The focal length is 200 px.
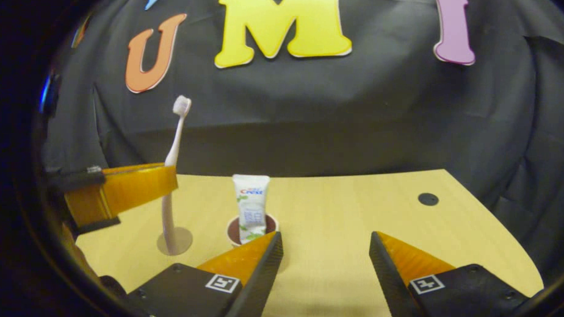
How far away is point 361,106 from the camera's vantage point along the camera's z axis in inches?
16.81

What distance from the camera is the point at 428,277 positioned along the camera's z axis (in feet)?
0.18

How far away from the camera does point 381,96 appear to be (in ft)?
1.33

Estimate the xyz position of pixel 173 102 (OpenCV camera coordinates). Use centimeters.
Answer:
(-34.8, -18.8, 51.7)

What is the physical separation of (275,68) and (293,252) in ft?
1.50

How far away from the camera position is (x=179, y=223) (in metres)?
0.40

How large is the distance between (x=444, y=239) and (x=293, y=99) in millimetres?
485

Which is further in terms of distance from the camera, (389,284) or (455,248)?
(455,248)

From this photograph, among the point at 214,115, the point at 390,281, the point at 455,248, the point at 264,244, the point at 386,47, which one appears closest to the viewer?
the point at 390,281

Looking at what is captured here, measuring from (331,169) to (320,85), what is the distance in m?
0.26

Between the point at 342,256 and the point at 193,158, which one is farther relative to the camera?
the point at 193,158

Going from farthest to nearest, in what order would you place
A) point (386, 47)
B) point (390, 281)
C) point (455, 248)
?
point (386, 47), point (455, 248), point (390, 281)

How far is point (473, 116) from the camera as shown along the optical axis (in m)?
0.36

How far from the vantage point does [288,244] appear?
33.1 centimetres

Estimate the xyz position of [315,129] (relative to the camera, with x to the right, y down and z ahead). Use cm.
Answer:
(8.4, -8.3, 47.9)

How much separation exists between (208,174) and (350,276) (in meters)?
0.53

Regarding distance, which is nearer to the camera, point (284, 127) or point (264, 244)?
point (264, 244)

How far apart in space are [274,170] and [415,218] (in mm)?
399

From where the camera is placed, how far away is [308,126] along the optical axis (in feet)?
1.57

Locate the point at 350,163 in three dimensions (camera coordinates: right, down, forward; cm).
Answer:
(18.7, 1.5, 51.4)

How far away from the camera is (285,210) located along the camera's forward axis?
0.43 m

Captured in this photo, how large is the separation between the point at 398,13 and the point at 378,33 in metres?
0.11

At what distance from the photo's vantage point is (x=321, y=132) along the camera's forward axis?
481 millimetres
